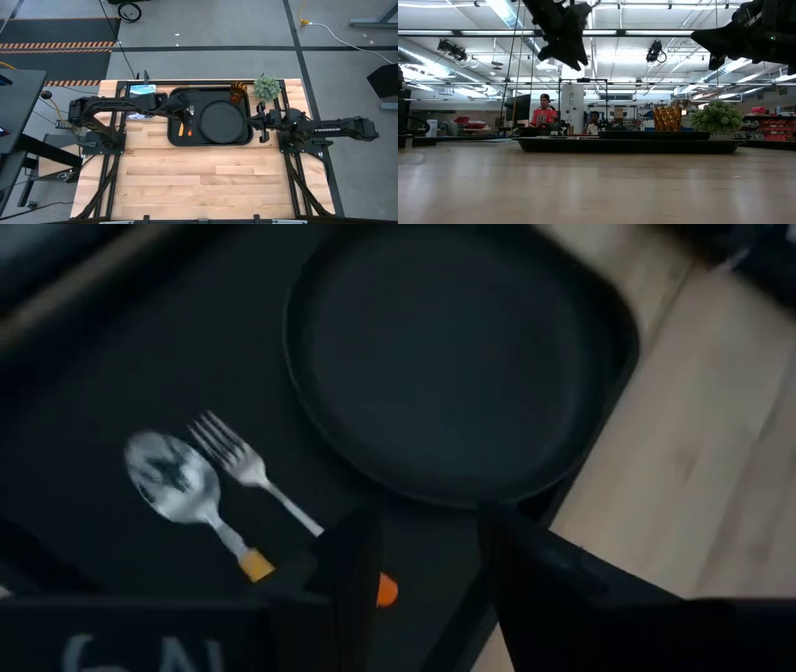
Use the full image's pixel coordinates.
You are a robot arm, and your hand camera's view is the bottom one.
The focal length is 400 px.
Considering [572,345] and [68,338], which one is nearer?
[68,338]

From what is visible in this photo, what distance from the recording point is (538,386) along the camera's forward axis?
316 mm

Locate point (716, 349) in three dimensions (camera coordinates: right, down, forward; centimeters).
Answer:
(29.9, -9.6, 37.7)

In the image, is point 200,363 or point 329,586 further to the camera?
point 200,363

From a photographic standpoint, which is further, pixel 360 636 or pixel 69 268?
pixel 69 268

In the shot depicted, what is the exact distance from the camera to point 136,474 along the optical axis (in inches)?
9.86

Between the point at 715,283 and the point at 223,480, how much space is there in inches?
19.29

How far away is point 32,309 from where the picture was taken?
0.25 m

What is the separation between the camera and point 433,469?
0.28 metres

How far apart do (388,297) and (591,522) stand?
0.23 m

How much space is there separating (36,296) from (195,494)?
16.2cm

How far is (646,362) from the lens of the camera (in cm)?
35.7

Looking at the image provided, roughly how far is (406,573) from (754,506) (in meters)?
0.31

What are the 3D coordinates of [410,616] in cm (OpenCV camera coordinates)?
(0.6, 10.6, 25.9)

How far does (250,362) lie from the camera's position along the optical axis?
282 mm

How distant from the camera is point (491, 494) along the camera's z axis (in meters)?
0.28

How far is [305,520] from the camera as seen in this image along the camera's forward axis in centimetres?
26.2
